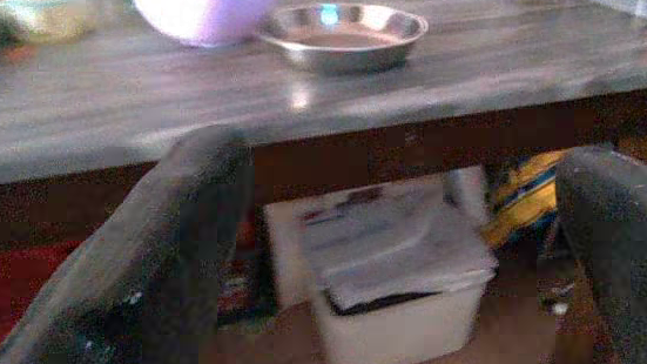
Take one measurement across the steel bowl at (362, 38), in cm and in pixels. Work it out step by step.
Physical size ≈ 13.3 cm
Edge pixels: (263, 38), (418, 38)
Apparent size = 418 - 263 = 155 px
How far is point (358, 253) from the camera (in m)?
0.85
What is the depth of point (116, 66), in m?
0.42
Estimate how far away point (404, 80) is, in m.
0.41
